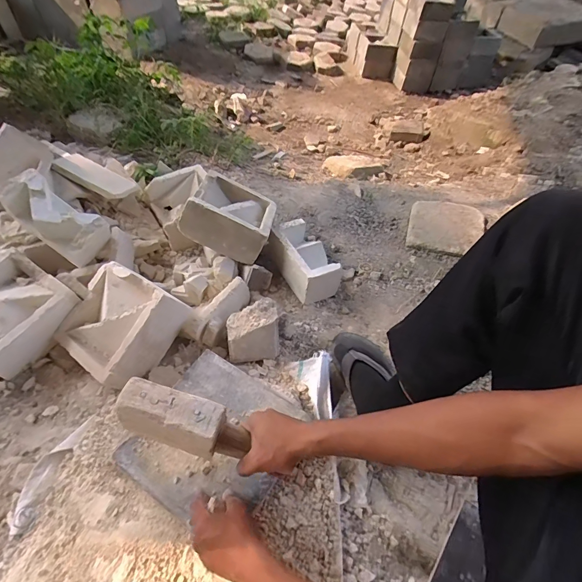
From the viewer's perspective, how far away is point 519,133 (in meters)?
1.564

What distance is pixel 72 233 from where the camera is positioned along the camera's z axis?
80.0 centimetres

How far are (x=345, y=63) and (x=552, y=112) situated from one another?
1.287 meters

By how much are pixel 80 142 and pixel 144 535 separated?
131.6 centimetres

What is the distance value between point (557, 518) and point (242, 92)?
91.61 inches

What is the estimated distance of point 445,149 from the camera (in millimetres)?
1827

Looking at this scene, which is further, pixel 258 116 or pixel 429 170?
pixel 258 116

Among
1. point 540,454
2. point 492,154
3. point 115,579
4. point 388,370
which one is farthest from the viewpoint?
point 492,154

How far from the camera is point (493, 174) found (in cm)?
141.1

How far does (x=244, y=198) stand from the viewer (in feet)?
3.185

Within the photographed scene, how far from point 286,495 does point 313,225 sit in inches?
27.88

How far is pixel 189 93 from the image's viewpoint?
78.65 inches

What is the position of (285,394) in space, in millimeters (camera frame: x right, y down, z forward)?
(-11, 194, 681)

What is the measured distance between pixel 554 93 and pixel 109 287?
7.098 ft

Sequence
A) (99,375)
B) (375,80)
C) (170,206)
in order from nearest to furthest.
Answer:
(99,375) < (170,206) < (375,80)

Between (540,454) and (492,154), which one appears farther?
(492,154)

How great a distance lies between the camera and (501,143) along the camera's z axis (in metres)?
1.584

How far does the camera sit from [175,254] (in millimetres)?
998

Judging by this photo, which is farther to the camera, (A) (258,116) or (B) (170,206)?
(A) (258,116)

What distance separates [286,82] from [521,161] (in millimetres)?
1491

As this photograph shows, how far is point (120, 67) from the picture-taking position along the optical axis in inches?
62.06

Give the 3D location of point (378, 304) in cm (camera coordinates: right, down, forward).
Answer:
(21.8, 3.4, 90.4)

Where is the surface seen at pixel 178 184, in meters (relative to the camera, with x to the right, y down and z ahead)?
(-0.322, -0.303, 1.038)
